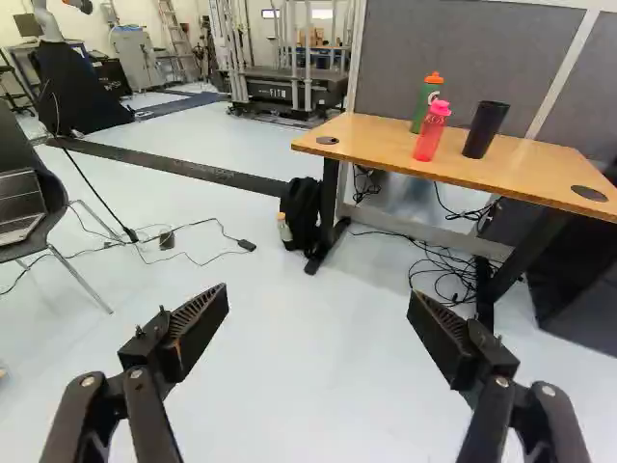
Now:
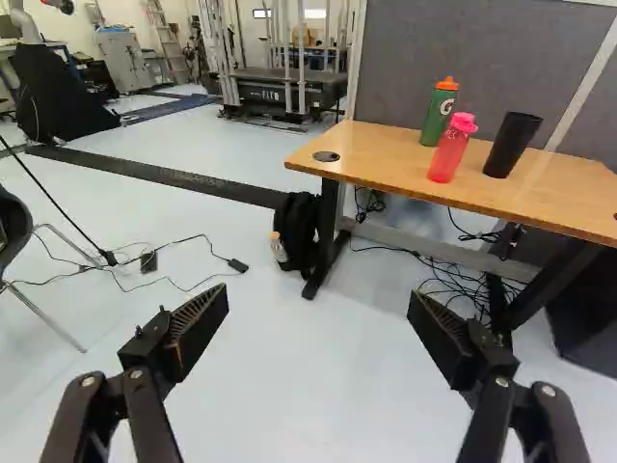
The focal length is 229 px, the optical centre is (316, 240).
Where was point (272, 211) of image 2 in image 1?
[278, 199]
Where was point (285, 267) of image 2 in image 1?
[290, 246]
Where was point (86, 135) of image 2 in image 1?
[103, 129]
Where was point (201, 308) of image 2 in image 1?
on the gripper
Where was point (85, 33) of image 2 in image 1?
[100, 32]
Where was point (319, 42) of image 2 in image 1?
[326, 42]
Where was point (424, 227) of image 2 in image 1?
[418, 214]
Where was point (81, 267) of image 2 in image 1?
[105, 244]
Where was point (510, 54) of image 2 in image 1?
[491, 52]
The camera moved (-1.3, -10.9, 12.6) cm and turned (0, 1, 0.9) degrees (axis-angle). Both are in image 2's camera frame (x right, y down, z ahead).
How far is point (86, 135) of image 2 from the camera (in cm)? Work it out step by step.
Match in image 1: (103, 129)
Lens distortion: too large to triangulate
Depth by eye ≈ 292.5 cm
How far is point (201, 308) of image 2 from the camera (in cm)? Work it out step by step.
Match in image 1: it moves with the camera, so can't triangulate
Depth by eye ≈ 14.4 cm
